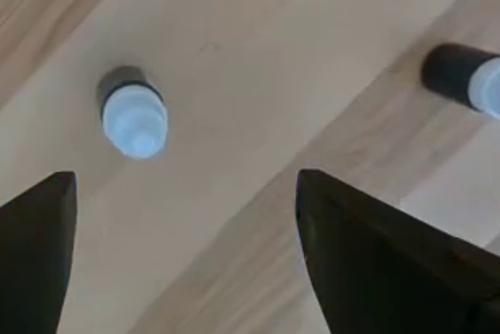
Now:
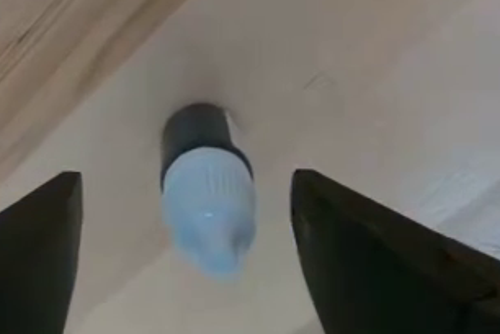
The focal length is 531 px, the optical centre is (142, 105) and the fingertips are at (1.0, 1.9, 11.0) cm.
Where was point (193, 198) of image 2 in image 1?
[124, 120]
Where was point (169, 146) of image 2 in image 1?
[103, 94]
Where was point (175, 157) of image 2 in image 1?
[109, 95]
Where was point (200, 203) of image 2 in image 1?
[128, 120]
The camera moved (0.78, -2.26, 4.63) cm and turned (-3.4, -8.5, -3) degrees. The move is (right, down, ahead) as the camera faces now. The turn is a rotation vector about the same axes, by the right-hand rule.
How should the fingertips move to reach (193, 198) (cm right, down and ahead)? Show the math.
Match in image 1: (124, 120)
Lens distortion: small
With the camera's turn undone = (124, 120) rotated by (3.4, 8.5, 3) degrees = (203, 90)
Parallax in y = 90 − 198 = -108 px
Pixels from centre = 90 − 105 = -15 px
Depth = (focal length × move down − pixels from centre × move ahead) / parallax = (531 × (-2.26) − (-15) × 4.63) / (-108) = (-1200.06 − (-69.45)) / (-108) = -1130.61 / (-108) = 10.5 cm
Right of the camera = (x − centre x) × depth / focal length = (193 − 142) × 10.5 / 531 = 1.0 cm
Down from the camera = (y − centre y) × depth / focal length = (198 − 105) × 10.5 / 531 = 1.8 cm
Offset = (right, down, depth) − fingertips = (1.0, 1.8, 10.5) − (1.0, 1.9, 11.0) = (0.0, -0.1, -0.5) cm
Between the fingers? yes
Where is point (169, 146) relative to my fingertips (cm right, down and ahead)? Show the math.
Match in image 1: (103, 94)
Lens distortion: small
With the camera's turn undone = (103, 94) rotated by (3.4, 8.5, 3) degrees = (183, 62)
Parallax in y = 62 − 146 = -84 px
Pixels from centre = 62 − 105 = -43 px
Depth = (focal length × move down − pixels from centre × move ahead) / parallax = (531 × (-2.26) − (-43) × 4.63) / (-84) = (-1200.06 − (-199.09)) / (-84) = -1000.97 / (-84) = 11.9 cm
Right of the camera = (x − centre x) × depth / focal length = (169 − 142) × 11.9 / 531 = 0.6 cm
Down from the camera = (y − centre y) × depth / focal length = (146 − 105) × 11.9 / 531 = 0.9 cm
Offset = (right, down, depth) − fingertips = (0.6, 0.9, 11.9) − (1.0, 1.9, 11.0) = (-0.4, -1.0, 0.9) cm
Between the fingers? maybe
